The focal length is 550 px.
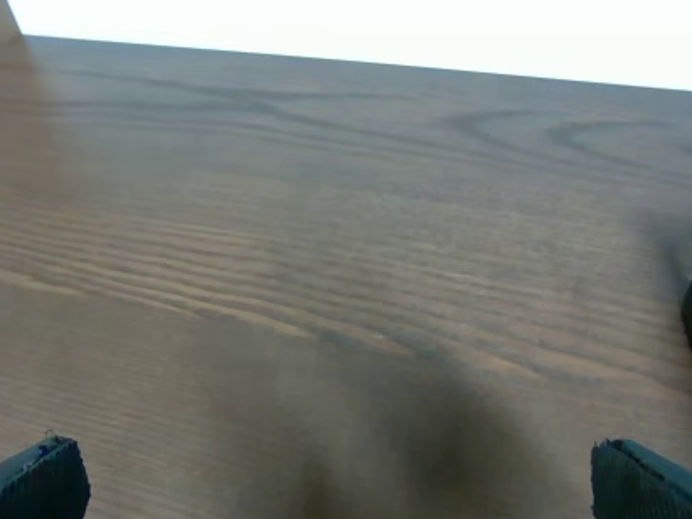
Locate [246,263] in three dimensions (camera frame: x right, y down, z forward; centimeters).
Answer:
(-6.8, 0.3, 37.3)

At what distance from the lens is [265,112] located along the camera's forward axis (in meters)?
0.506

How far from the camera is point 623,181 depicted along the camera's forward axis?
0.430 meters

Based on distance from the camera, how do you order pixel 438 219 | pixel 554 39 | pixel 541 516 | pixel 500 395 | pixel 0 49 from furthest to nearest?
pixel 0 49
pixel 554 39
pixel 438 219
pixel 500 395
pixel 541 516

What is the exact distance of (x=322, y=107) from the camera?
51.1 cm

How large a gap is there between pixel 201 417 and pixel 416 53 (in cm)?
42.4

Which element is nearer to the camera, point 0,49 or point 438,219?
point 438,219

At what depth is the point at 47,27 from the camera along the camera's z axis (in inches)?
24.62

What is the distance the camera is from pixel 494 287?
0.357 metres

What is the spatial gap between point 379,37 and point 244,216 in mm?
266

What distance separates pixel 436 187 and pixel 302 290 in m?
0.144

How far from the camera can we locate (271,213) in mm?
409

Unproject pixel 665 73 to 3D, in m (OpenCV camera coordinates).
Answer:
(0.301, -0.175, 0.524)

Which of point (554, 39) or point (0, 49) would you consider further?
point (0, 49)

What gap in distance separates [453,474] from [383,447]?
0.123 ft

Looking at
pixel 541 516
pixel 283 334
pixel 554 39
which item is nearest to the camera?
pixel 541 516

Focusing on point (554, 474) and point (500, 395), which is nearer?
point (554, 474)

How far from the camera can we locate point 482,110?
0.503 metres

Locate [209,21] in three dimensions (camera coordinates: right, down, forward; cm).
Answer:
(-14.4, -25.2, 58.0)

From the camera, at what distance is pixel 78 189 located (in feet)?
1.415

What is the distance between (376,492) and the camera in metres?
0.264

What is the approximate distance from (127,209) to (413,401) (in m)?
0.260

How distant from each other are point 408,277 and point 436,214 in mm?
67
